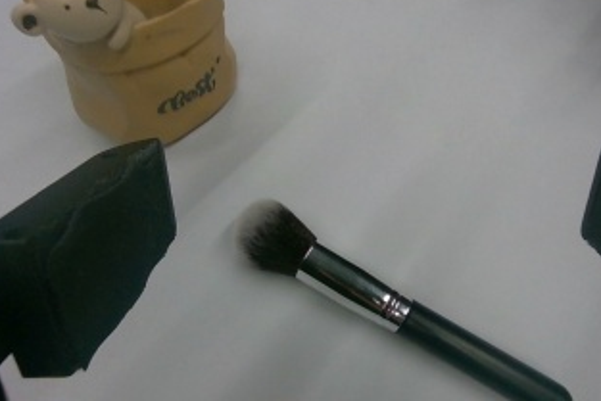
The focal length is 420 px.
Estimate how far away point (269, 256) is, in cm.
18.2
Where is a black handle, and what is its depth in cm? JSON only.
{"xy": [475, 357], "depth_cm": 17.7}
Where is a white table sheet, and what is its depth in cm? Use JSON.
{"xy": [452, 60], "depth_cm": 27.8}
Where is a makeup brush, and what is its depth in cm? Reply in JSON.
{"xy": [273, 238], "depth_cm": 18.3}
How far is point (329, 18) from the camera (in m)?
0.284
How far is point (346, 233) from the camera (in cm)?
21.1
